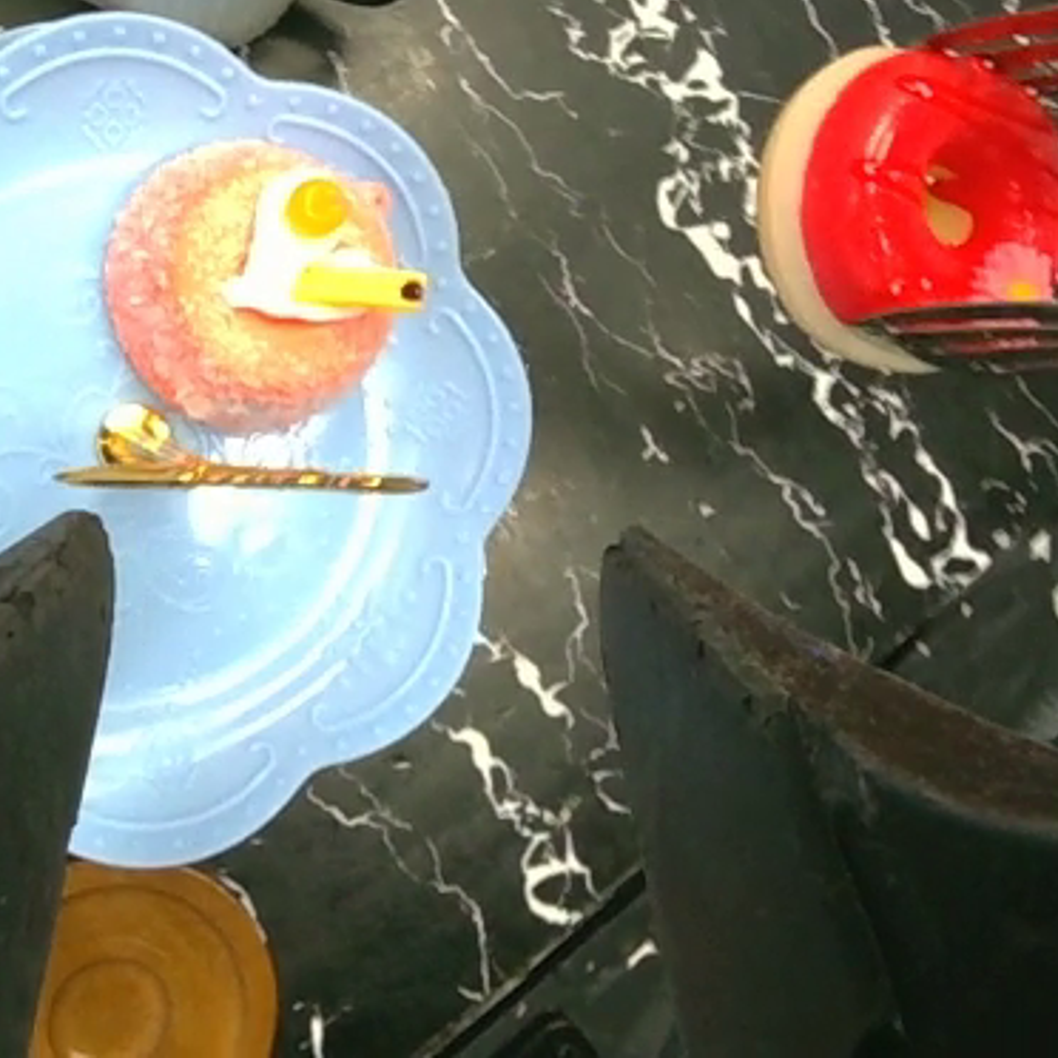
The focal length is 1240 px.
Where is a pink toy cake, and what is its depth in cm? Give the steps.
Position in the image: (237, 362)
Endpoints: (132, 196), (372, 363)
Apparent span = sqrt((372 - 132)^2 + (363 - 196)^2) = 292 px
Actual span: about 5.3 cm
Distance from the camera = focal length * actual span / apparent span = 1240 * 5.3 / 292 = 22.5 cm
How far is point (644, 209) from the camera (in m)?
0.490
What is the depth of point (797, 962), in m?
0.080
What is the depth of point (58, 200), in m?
0.226
